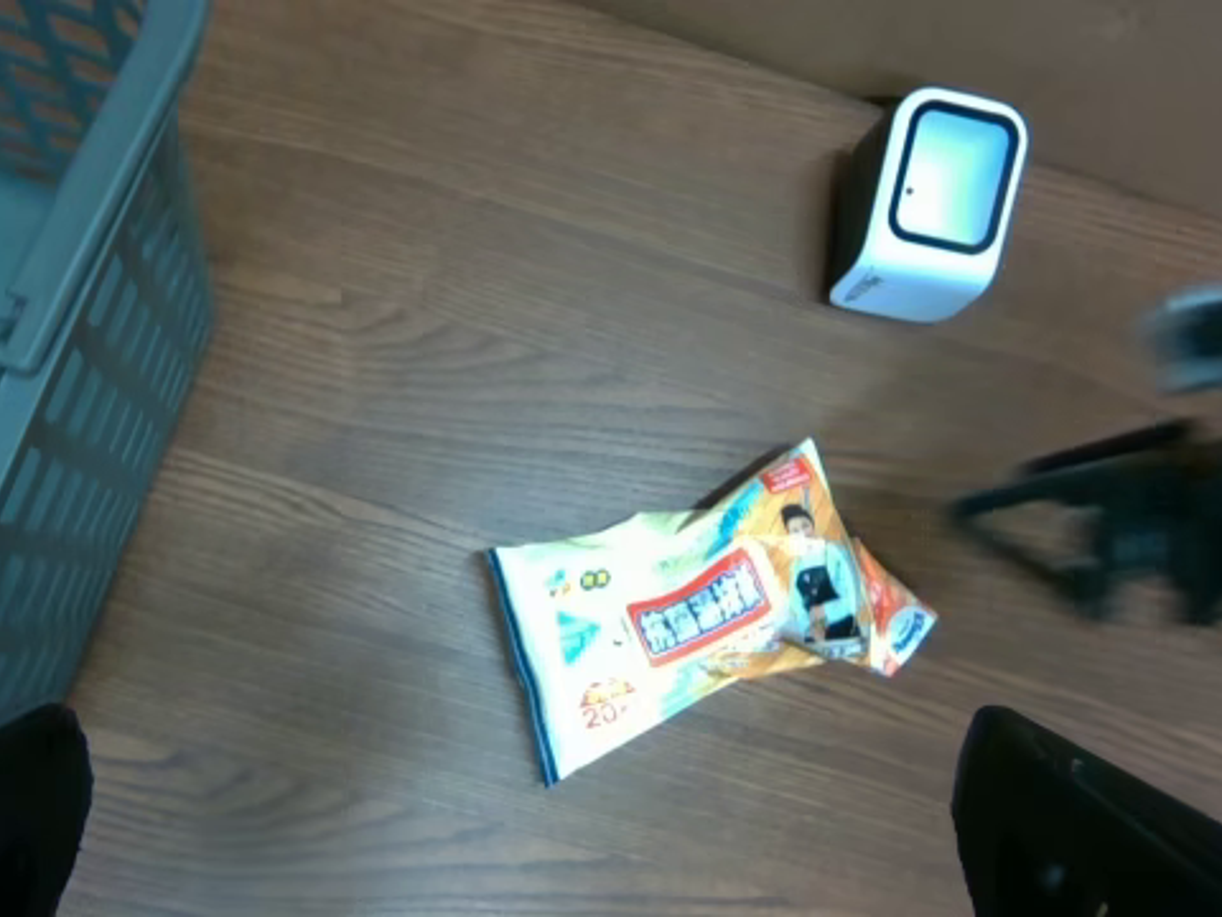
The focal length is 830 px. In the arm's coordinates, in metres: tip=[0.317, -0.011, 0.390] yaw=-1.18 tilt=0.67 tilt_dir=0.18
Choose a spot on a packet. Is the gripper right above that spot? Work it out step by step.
Packet: pixel (665, 607)
Going straight down, the gripper lands at: (388, 650)
Gap right in the image ≈ 0.154 m
Gap up in the image ≈ 0.026 m
Image right, in the arm's axes = (cos(yaw), sin(yaw)) = (cos(-1.18), sin(-1.18)) = (0.381, -0.925)
Image up, in the arm's axes = (-sin(yaw), cos(yaw)) = (0.925, 0.381)
Move = gap right · image right + gap up · image up = 0.154 · (0.381, -0.925) + 0.026 · (0.925, 0.381) = (0.083, -0.133) m
Goal = tip + move = (0.317, -0.011) + (0.083, -0.133) = (0.400, -0.144) m
Distance to move = √(0.083² + (-0.133)²) = 0.157 m
Lined up (within 0.02 m)? 0.157 ≥ 0.02, so no
